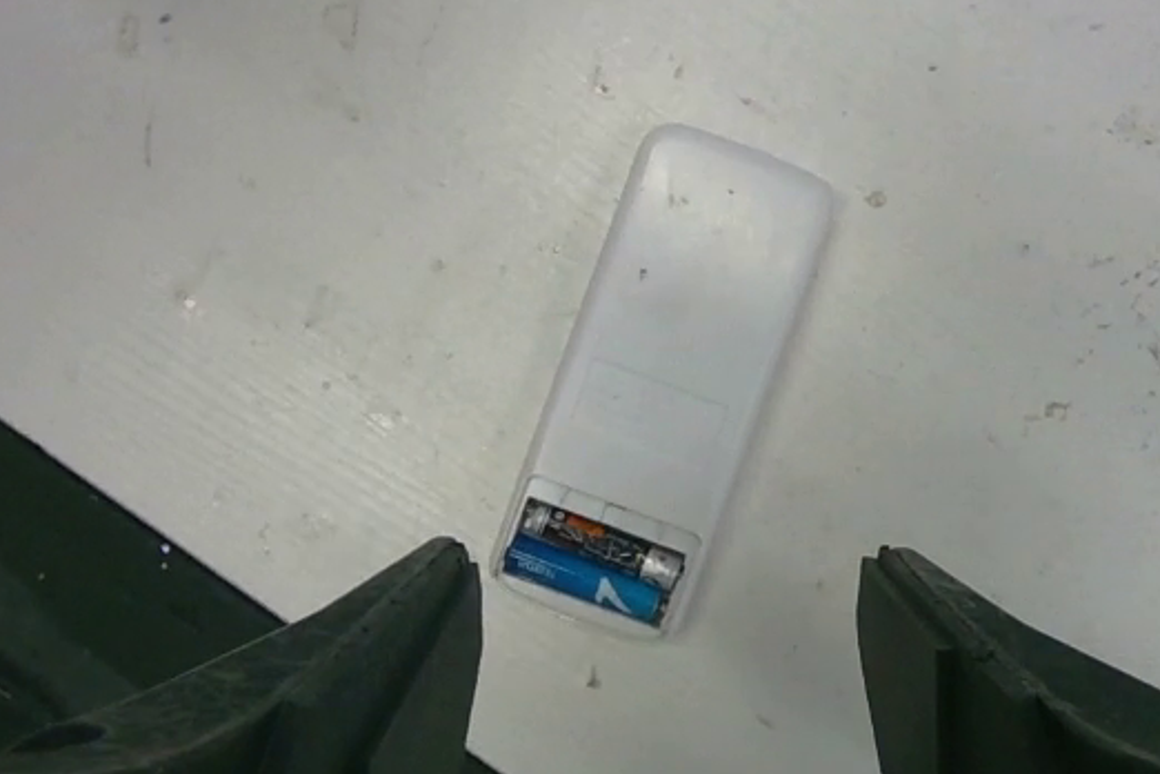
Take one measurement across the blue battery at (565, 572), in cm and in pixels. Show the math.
Actual size ~ 4.4 cm
Edge pixels: (508, 550), (661, 610)
Size in pixels = sqrt((661 - 508)**2 + (610 - 550)**2) = 164 px
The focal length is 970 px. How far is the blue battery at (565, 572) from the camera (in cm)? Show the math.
Distance from the camera = focal length * actual size / size in pixels = 970 * 4.4 / 164 = 26.0 cm
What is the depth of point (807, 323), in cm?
26.9
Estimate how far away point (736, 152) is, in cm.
24.9
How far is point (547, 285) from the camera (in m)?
0.267
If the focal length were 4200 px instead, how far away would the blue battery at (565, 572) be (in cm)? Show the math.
Distance from the camera = focal length * actual size / size in pixels = 4200 * 4.4 / 164 = 112.7 cm
